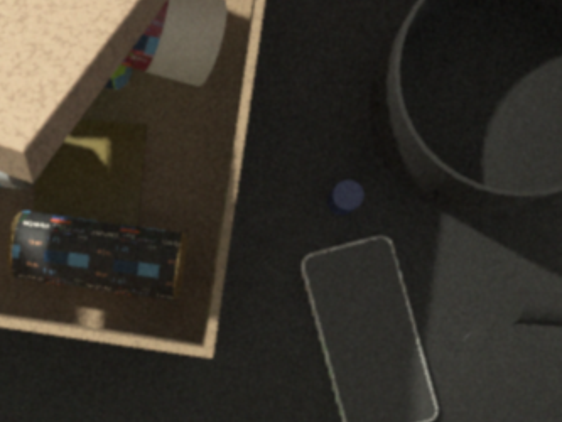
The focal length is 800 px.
Operator: What's the range from the camera to the phone at x=368, y=338?
Robot: 63.9 cm.
Operator: What's the range from the camera to pixel x=351, y=71?
Robot: 67.8 cm.
Operator: What's the range from the camera to the pot at x=537, y=61?
Robot: 69.0 cm.
Operator: What's the range from the camera to pixel x=464, y=48?
Robot: 68.6 cm.
Operator: What's the range from the camera to pixel x=394, y=95?
Robot: 58.7 cm.
